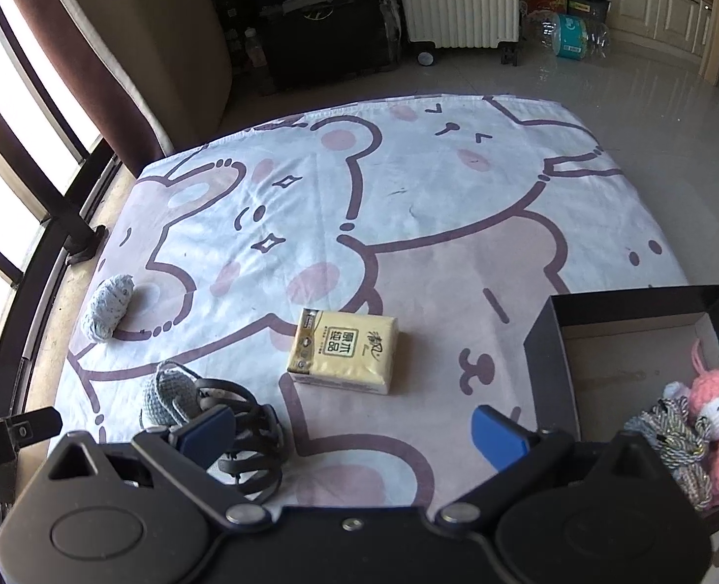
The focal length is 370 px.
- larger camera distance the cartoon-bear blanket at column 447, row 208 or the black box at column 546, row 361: The cartoon-bear blanket
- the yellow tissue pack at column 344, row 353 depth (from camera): 10.1in
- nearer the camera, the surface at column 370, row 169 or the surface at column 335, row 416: The surface at column 335, row 416
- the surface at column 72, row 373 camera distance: 13.3in
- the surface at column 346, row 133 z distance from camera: 18.2in
